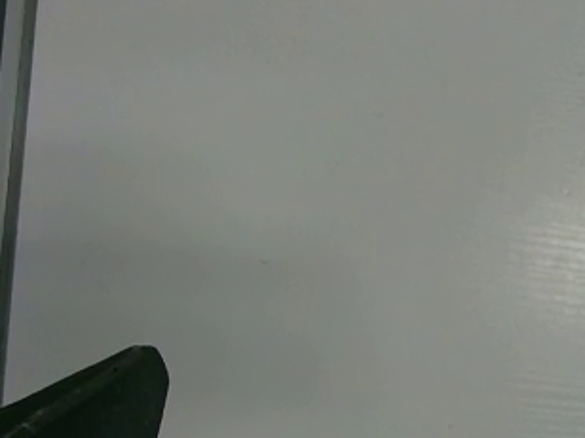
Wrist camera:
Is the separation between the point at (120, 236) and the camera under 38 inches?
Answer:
yes
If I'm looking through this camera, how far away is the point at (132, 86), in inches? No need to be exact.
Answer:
~16 inches
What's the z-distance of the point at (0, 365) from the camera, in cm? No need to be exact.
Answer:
~41 centimetres
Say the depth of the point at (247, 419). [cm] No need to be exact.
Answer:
~39 centimetres
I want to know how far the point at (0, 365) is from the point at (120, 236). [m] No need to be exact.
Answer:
~0.10 metres
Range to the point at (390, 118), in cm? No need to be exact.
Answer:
~38 centimetres
